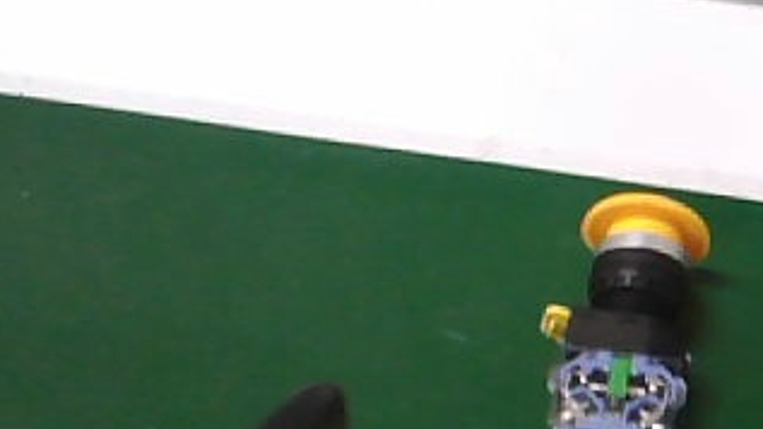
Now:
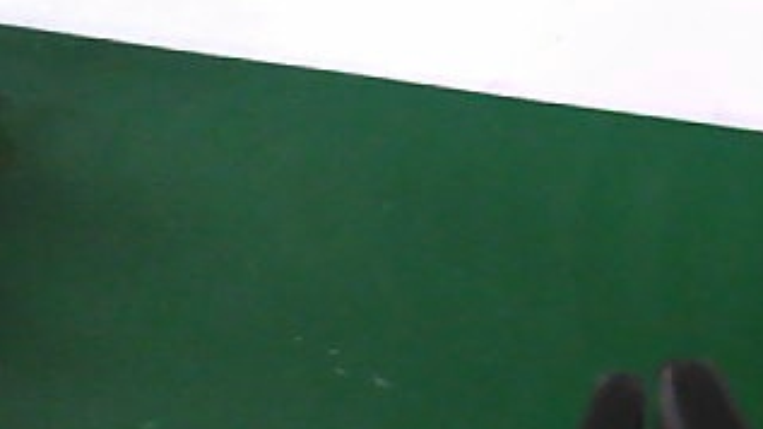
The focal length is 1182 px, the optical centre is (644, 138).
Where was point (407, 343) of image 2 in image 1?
[396, 415]
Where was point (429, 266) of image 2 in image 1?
[418, 336]
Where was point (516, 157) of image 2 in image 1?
[504, 225]
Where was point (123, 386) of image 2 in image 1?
out of view
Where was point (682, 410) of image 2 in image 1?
on the gripper
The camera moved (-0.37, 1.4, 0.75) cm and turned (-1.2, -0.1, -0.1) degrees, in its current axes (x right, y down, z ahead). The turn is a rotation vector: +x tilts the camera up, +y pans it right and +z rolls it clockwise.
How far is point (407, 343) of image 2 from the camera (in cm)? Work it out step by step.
Same point in image 1: (396, 415)
Lens distortion: small
Without the rotation = (396, 415) rotated by (1.2, 0.1, 0.1) degrees = (399, 388)
Parallax in y = 388 - 343 = 45 px
Pixels from centre = 388 - 138 = 250 px
Depth = (focal length * move down - pixels from centre * move ahead) / parallax = (1182 * 1.4 - 250 * 0.75) / 45 = (1654.8 - 187.5) / 45 = 1467.3 / 45 = 32.6 cm
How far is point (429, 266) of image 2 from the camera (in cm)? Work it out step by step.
Same point in image 1: (418, 336)
Lens distortion: small
Without the rotation = (418, 336) rotated by (1.2, 0.1, 0.1) degrees = (421, 310)
Parallax in y = 310 - 266 = 44 px
Pixels from centre = 310 - 138 = 172 px
Depth = (focal length * move down - pixels from centre * move ahead) / parallax = (1182 * 1.4 - 172 * 0.75) / 44 = (1654.8 - 129) / 44 = 1525.8 / 44 = 34.7 cm
